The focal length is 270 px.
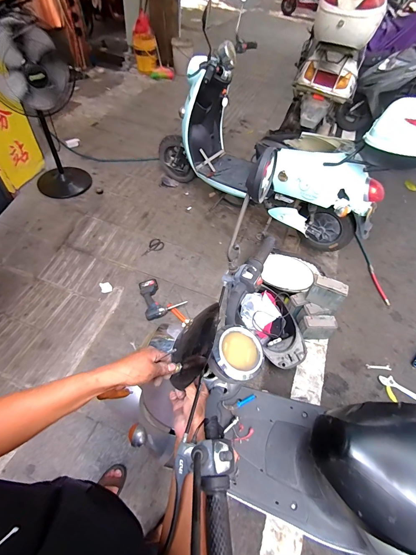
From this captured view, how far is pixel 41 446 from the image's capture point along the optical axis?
1.20 m

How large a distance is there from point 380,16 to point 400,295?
1635 mm

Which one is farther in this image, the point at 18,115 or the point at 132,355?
the point at 18,115

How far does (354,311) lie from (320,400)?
64.1 cm

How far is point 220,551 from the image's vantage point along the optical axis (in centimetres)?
36.3

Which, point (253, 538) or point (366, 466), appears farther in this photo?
point (253, 538)

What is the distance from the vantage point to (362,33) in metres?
1.59

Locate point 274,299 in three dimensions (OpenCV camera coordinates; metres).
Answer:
(0.396, 0.135, 1.635)

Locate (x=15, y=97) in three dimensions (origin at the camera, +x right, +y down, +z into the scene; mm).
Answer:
(-1182, -1103, 1691)

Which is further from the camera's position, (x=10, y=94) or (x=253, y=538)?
(x=10, y=94)

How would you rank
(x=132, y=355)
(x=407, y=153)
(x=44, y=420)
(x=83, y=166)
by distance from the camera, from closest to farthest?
1. (x=44, y=420)
2. (x=132, y=355)
3. (x=407, y=153)
4. (x=83, y=166)

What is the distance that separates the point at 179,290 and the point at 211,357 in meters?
1.36

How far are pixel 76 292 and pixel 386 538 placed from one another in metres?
1.75

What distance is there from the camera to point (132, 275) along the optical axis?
1.81 metres

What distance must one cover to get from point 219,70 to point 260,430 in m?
1.86

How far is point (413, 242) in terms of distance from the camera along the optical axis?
2155 millimetres

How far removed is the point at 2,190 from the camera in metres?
2.00

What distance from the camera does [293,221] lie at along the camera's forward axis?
1.78 metres

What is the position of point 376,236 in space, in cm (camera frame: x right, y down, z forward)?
(138.9, -33.3, 228.5)

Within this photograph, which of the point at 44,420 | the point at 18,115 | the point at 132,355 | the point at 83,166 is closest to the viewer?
the point at 44,420

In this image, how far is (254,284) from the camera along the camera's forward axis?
0.63 meters

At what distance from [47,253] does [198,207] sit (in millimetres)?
1177

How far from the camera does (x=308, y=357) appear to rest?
1.58m
